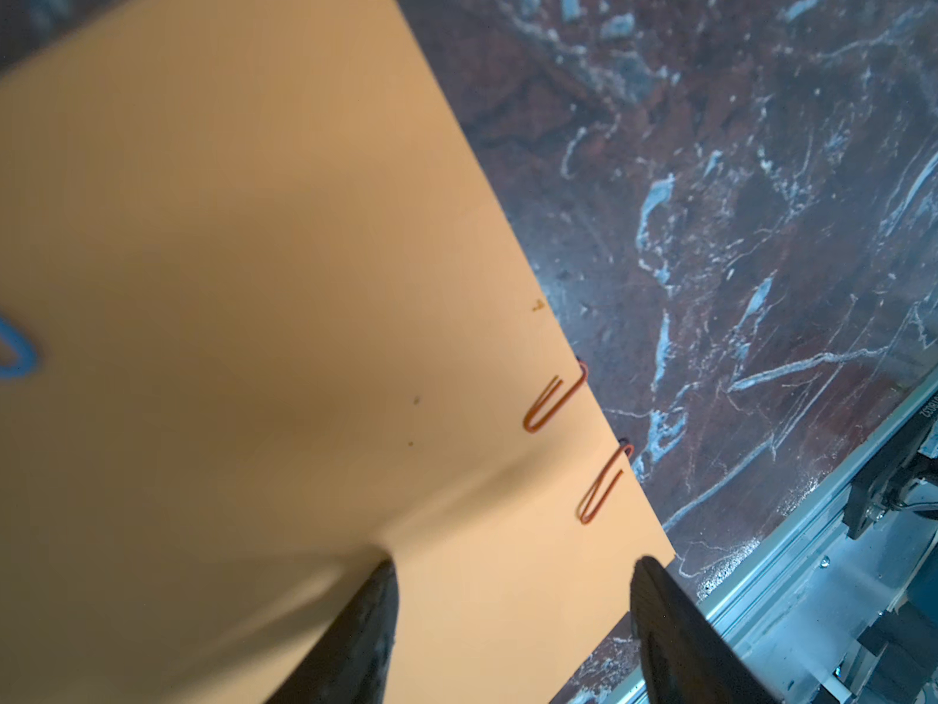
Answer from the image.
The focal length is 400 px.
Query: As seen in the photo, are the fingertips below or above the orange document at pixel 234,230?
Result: below
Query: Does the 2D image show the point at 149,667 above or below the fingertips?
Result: below
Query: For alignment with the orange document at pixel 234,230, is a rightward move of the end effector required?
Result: no
